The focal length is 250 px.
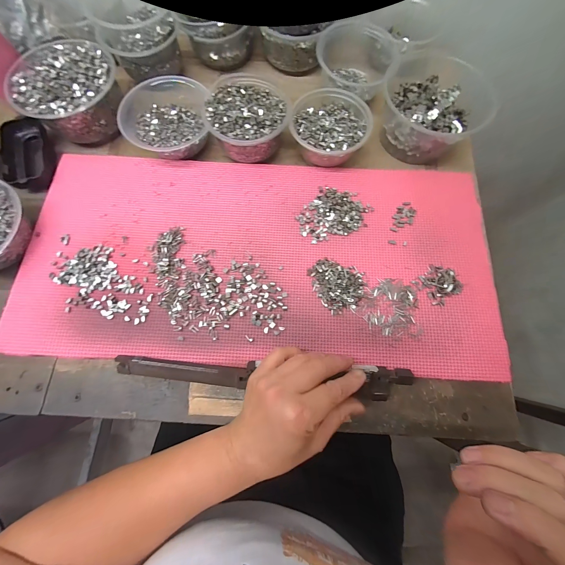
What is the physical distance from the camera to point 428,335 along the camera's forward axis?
0.934 feet

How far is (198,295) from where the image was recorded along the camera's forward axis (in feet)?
0.96

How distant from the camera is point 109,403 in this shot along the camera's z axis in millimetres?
273

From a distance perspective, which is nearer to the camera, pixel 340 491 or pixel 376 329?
pixel 376 329

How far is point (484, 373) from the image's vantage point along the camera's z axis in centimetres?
27.5

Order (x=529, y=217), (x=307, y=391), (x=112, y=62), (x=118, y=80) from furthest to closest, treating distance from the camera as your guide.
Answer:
(x=529, y=217), (x=118, y=80), (x=112, y=62), (x=307, y=391)

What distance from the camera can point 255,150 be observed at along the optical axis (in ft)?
1.07

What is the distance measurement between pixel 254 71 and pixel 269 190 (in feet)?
0.78

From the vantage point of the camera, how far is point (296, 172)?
0.35 meters

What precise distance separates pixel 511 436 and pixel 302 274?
28.7 cm

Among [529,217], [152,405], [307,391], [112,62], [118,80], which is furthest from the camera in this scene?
[529,217]

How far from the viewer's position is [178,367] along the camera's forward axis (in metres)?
0.26

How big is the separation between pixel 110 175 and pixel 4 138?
157 mm

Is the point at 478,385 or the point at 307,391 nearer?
the point at 307,391

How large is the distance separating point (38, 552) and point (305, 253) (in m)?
0.35

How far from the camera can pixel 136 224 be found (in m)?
0.32

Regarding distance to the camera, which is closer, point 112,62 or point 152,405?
point 152,405

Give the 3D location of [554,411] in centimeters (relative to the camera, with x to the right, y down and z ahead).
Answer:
(59.8, 28.4, 54.9)

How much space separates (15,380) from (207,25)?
0.53 metres

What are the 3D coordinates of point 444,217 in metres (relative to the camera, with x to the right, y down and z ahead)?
(0.213, -0.086, 0.328)

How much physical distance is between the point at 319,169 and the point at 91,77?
1.032ft

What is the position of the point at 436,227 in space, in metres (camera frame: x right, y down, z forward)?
(0.199, -0.072, 0.323)

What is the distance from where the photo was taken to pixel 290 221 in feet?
1.07
